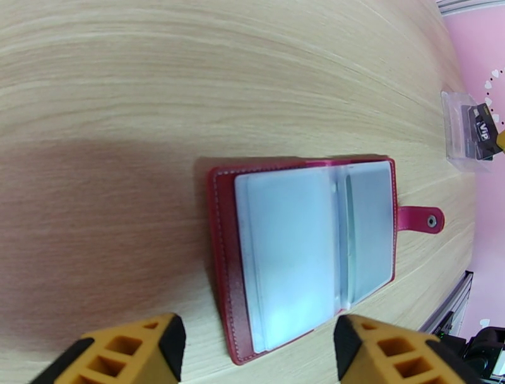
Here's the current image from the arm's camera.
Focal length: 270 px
Q: Tell me whether the open card holder at (296, 253) sits left of the fingers. Reply YES or NO.
A: NO.
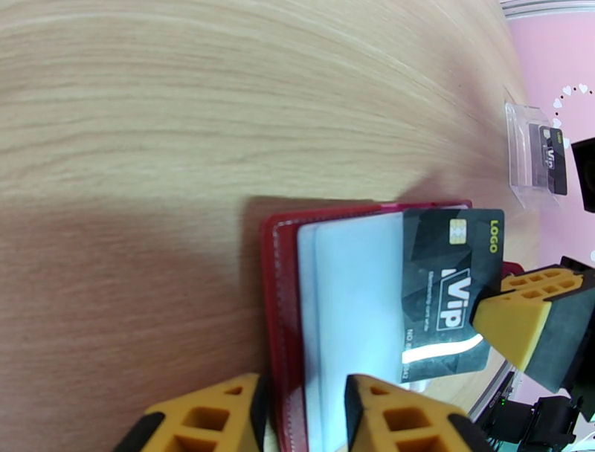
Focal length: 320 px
Q: Tell me whether the dark credit card at (447, 291) sits left of the fingers. Reply YES or NO.
A: NO.
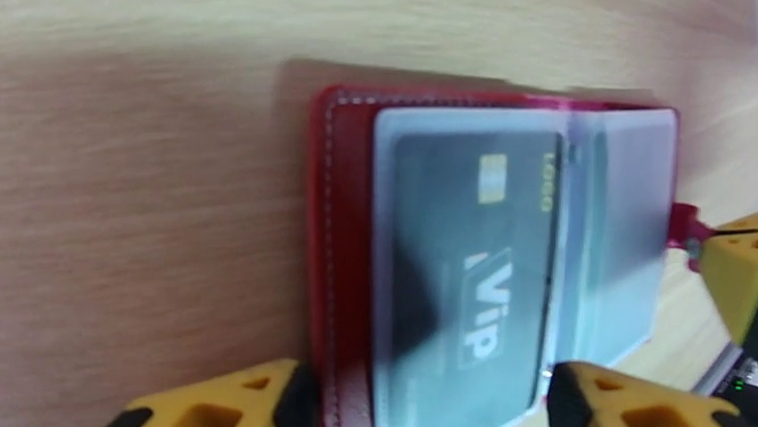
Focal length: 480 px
Q: Tell me whether the dark VIP card at (477, 248) sits left of the fingers. Reply YES or NO.
A: NO.
